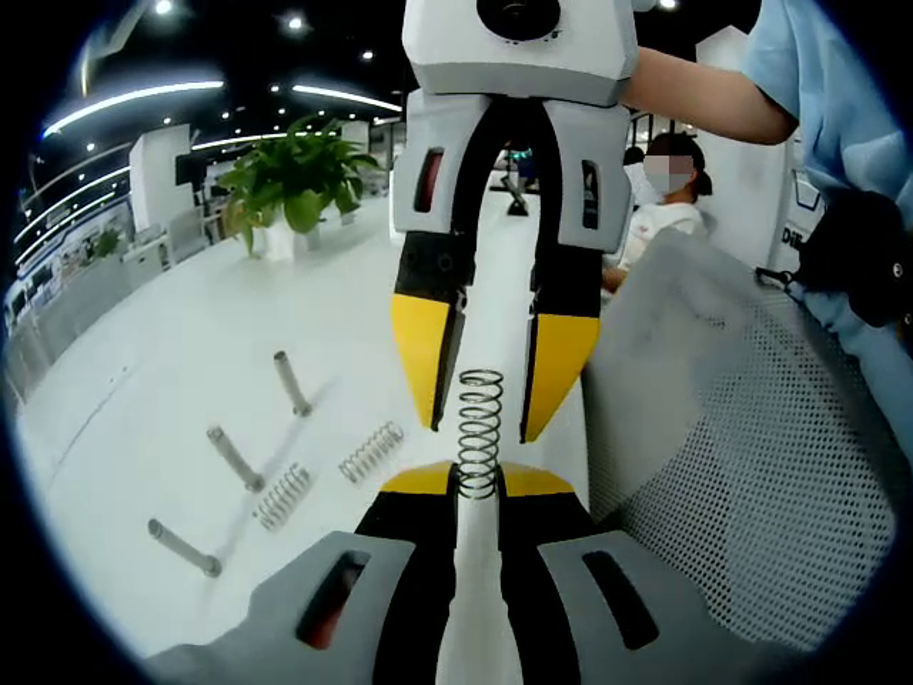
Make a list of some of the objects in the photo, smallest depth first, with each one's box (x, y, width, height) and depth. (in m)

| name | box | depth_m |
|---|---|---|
| gray metal rod | [207, 425, 57, 67] | 0.150 |
| gray metal rod | [274, 351, 37, 66] | 0.215 |
| green potted plant | [218, 117, 160, 143] | 0.437 |

